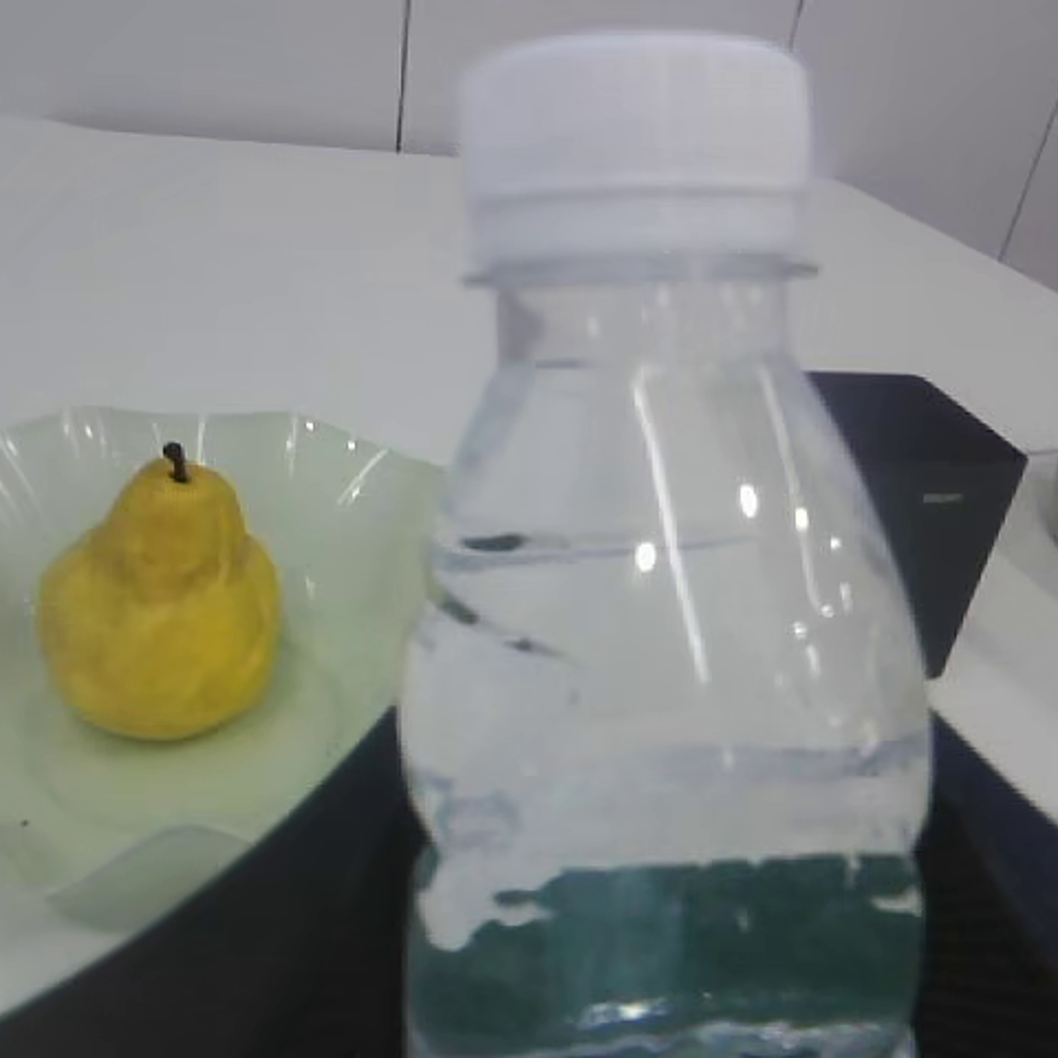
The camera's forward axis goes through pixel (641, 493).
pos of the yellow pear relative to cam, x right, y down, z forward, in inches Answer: [-5.3, 1.3, 12.0]
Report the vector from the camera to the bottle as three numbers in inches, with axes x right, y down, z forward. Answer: [0.1, 0.8, 3.5]
